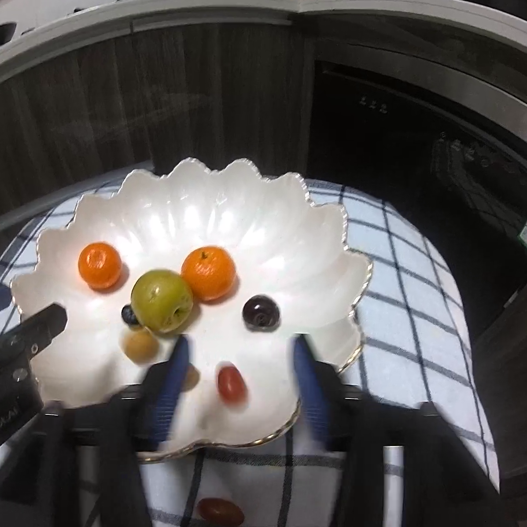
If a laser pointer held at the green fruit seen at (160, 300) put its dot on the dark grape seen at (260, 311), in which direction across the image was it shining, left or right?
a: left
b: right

b

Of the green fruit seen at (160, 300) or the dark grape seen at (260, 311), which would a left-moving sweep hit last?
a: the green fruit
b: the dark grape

a

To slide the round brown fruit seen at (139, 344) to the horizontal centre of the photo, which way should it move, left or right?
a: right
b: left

a

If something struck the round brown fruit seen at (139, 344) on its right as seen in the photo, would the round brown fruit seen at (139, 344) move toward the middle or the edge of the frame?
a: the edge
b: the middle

a

